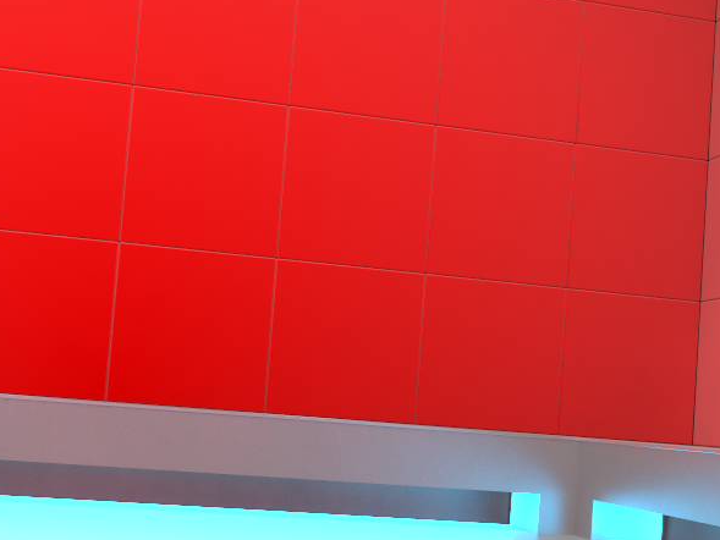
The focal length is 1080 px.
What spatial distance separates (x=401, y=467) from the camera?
269 centimetres

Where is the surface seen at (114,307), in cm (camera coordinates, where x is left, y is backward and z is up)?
(77, -335, -12)

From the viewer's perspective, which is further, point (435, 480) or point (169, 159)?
point (169, 159)

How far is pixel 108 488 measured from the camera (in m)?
2.71

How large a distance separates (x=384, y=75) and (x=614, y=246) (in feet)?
3.22

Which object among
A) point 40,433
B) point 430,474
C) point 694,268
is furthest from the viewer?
point 694,268

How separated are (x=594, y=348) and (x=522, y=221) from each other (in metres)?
0.50

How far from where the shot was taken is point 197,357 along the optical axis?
339cm

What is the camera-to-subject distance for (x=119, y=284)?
336cm

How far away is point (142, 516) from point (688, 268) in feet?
7.33

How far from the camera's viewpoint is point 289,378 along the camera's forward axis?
11.3 feet

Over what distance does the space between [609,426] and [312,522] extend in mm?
1474

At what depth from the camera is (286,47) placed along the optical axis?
3.58 meters

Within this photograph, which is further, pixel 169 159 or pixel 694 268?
pixel 694 268

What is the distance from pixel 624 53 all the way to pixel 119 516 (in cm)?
245

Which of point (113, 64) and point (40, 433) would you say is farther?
point (113, 64)

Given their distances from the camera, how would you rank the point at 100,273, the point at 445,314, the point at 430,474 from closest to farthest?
the point at 430,474 < the point at 100,273 < the point at 445,314

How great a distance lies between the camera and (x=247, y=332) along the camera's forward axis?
3440mm

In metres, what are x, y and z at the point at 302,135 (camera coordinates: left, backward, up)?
(0.19, -3.56, 0.44)

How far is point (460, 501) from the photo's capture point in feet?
9.59

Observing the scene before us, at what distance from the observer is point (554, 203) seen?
3739 millimetres

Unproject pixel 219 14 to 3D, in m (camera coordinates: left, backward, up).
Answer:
(0.45, -3.54, 0.82)

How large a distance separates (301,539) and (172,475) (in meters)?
0.65
